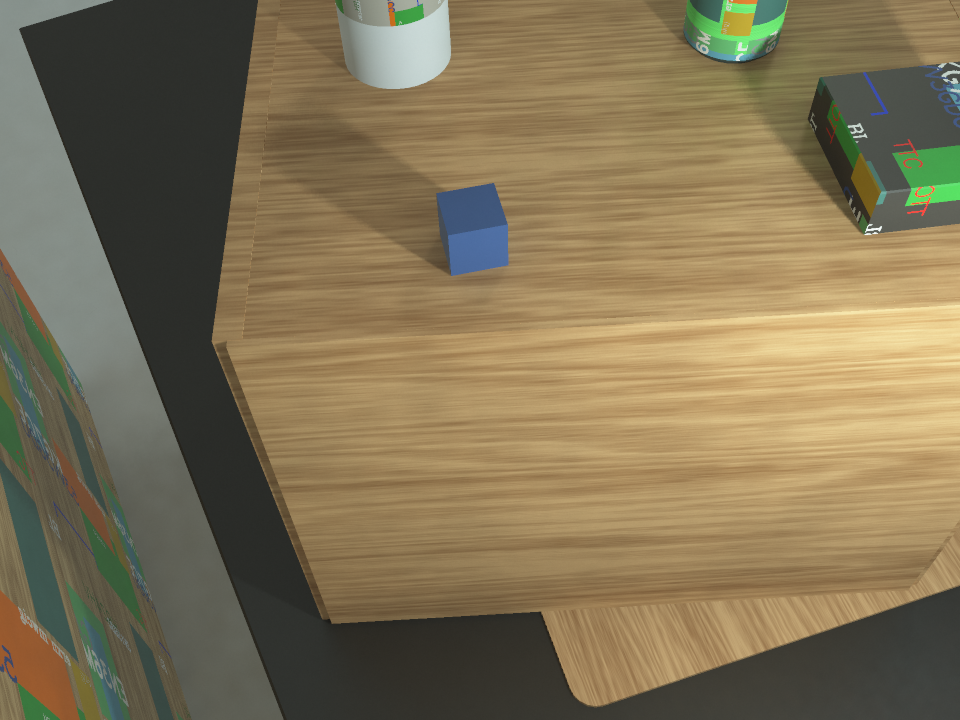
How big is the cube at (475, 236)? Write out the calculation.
Actual size ≈ 3.8 cm
Edges: (466, 188), (481, 269)
Size in the image = √((481 - 466)² + (269 - 188)²) = 82 px
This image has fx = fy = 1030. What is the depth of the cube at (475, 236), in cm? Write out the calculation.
Depth = focal length × actual size / size in the image = 1030 × 3.8 / 82 = 47.7 cm
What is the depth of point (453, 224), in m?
0.462
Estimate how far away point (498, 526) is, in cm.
61.0
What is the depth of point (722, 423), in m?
0.530
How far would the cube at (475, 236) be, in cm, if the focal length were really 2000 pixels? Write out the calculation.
Depth = focal length × actual size / size in the image = 2000 × 3.8 / 82 = 92.7 cm
